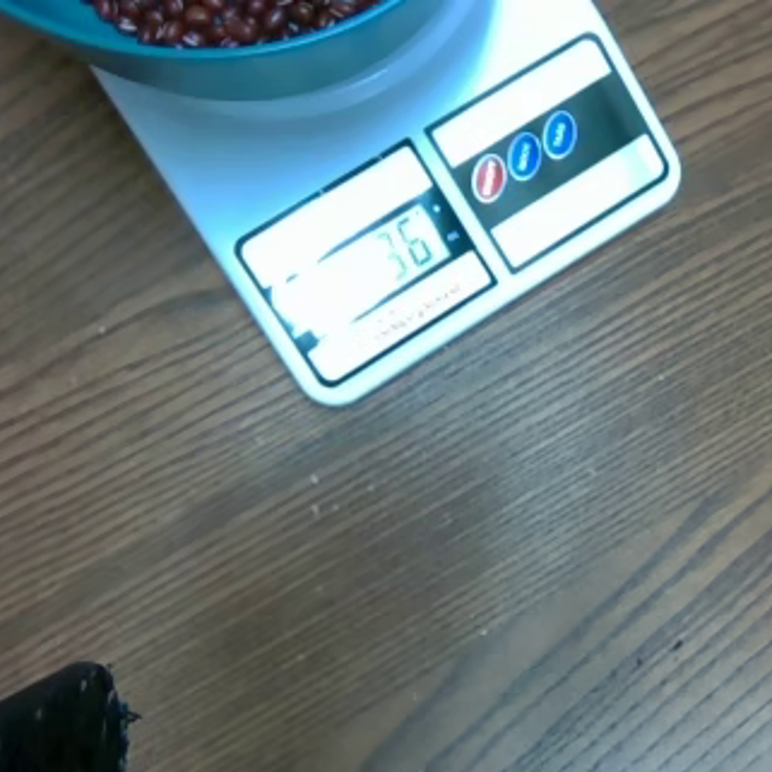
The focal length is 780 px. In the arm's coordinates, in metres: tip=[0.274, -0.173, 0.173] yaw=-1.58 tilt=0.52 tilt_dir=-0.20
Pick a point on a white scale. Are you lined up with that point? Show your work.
White scale: pixel (393, 196)
Spot straight below the gripper: (444, 554)
Offset right in the picture: about -0.019 m
Offset up in the picture: about 0.119 m
Picture right, in the arm's axes = (cos(yaw), sin(yaw)) = (cos(-1.58), sin(-1.58)) = (-0.009, -1.000)
Picture up, in the arm's axes = (-sin(yaw), cos(yaw)) = (1.000, -0.009)
Move = offset right * picture right + offset up * picture up = -0.019 * (-0.009, -1.000) + 0.119 * (1.000, -0.009) = (0.119, 0.018) m
Target = tip + move = (0.274, -0.173) + (0.119, 0.018) = (0.393, -0.155) m
Distance to move = sqrt(0.119^2 + 0.018^2) = 0.120 m
Lined up (within 0.02 m)? 0.120 >= 0.02, so no
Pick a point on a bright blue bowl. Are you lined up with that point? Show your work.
Bright blue bowl: pixel (275, 70)
Spot straight below the gripper: (444, 554)
Offset right in the picture: about -0.048 m
Offset up in the picture: about 0.131 m
Picture right, in the arm's axes = (cos(yaw), sin(yaw)) = (cos(-1.58), sin(-1.58)) = (-0.009, -1.000)
Picture up, in the arm's axes = (-sin(yaw), cos(yaw)) = (1.000, -0.009)
Move = offset right * picture right + offset up * picture up = -0.048 * (-0.009, -1.000) + 0.131 * (1.000, -0.009) = (0.131, 0.047) m
Target = tip + move = (0.274, -0.173) + (0.131, 0.047) = (0.405, -0.126) m
Distance to move = sqrt(0.131^2 + 0.047^2) = 0.139 m
Lined up (within 0.02 m)? 0.139 >= 0.02, so no
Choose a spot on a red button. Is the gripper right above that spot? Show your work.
Red button: pixel (489, 179)
Spot straight below the gripper: (444, 554)
Offset right in the picture: about 0.012 m
Offset up in the picture: about 0.126 m
Picture right, in the arm's axes = (cos(yaw), sin(yaw)) = (cos(-1.58), sin(-1.58)) = (-0.009, -1.000)
Picture up, in the arm's axes = (-sin(yaw), cos(yaw)) = (1.000, -0.009)
Move = offset right * picture right + offset up * picture up = 0.012 * (-0.009, -1.000) + 0.126 * (1.000, -0.009) = (0.126, -0.013) m
Target = tip + move = (0.274, -0.173) + (0.126, -0.013) = (0.400, -0.186) m
Distance to move = sqrt(0.126^2 + (-0.013)^2) = 0.127 m
Lined up (within 0.02 m)? 0.127 >= 0.02, so no
